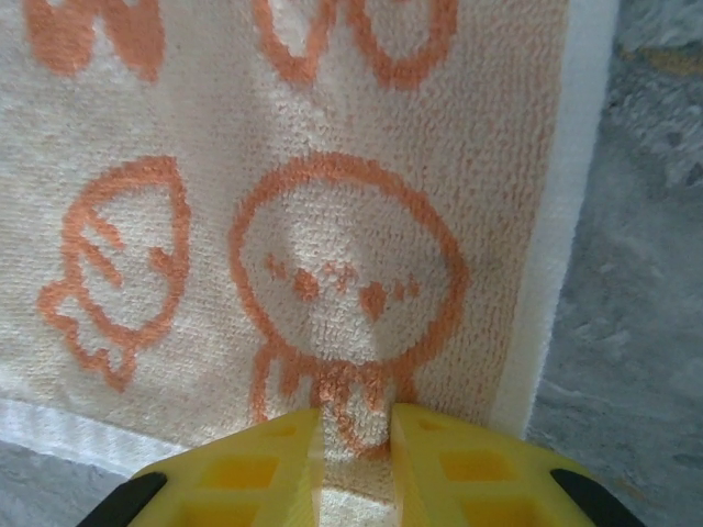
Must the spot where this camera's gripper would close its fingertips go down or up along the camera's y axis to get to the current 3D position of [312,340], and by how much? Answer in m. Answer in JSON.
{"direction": "up", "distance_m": 0.018}

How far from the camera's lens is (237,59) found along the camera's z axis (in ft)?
0.289

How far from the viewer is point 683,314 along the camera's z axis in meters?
0.074

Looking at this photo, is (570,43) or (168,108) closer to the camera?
(570,43)

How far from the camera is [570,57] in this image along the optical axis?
0.071 metres

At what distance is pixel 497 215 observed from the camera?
80 millimetres

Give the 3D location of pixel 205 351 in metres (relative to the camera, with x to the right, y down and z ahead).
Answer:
(-0.037, 0.022, 0.107)

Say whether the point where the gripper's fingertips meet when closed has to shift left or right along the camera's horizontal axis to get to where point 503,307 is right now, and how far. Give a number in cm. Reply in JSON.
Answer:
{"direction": "right", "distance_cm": 2.8}

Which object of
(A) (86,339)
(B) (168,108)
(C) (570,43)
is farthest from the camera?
(A) (86,339)

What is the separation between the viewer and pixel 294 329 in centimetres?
9.7

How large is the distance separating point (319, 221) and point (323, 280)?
1.3 centimetres

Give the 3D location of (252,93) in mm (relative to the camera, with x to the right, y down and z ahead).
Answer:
(-21, -35, 89)

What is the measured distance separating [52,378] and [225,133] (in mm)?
93

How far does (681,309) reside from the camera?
7.4 centimetres

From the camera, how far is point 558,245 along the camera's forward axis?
0.078 meters

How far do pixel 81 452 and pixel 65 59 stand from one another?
0.370ft

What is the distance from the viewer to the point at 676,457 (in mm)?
79

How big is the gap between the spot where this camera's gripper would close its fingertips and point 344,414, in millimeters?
6

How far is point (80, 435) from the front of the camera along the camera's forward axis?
12.9 centimetres

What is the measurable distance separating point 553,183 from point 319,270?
1.91 inches

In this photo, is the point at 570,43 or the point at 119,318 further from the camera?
the point at 119,318

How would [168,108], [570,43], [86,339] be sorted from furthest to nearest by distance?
[86,339] > [168,108] > [570,43]

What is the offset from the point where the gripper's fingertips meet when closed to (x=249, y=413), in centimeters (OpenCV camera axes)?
(-2.7, 0.2, 1.3)

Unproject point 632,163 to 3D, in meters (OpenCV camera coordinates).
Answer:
(0.047, -0.017, 0.072)

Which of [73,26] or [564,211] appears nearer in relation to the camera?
[564,211]

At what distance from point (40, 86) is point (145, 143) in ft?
0.110

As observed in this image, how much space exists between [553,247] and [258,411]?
0.077 m
